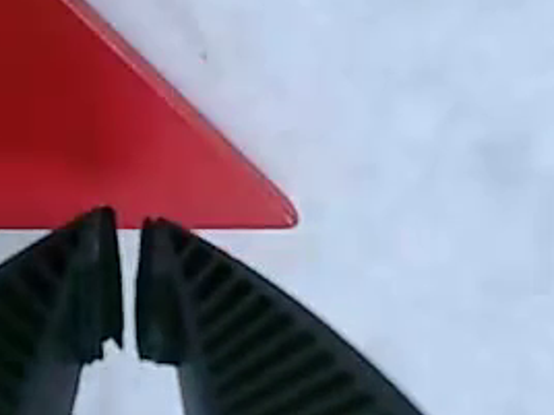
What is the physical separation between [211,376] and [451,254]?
6.4 centimetres

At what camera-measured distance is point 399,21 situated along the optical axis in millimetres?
139

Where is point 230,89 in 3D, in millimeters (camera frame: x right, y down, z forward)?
(-7, -18, 141)

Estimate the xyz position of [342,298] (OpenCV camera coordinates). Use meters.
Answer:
(0.010, 0.015, 0.155)

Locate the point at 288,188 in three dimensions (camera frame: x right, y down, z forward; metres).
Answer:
(0.002, -0.003, 0.147)

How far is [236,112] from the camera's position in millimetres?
142

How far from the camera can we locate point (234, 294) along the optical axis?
0.372 feet

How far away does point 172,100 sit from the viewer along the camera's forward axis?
13.8cm

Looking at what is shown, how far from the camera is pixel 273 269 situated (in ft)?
0.500

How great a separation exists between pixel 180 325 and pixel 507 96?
0.064 meters

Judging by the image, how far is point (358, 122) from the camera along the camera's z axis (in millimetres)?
144

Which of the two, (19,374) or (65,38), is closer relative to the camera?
(19,374)

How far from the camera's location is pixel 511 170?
0.149m

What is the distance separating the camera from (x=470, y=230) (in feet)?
0.498

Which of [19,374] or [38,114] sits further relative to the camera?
[38,114]

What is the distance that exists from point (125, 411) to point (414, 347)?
5.0 centimetres

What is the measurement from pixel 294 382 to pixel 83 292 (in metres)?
0.031

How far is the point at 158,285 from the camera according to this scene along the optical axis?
0.118 m

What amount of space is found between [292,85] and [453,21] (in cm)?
2.5

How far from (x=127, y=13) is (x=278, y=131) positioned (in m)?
0.029
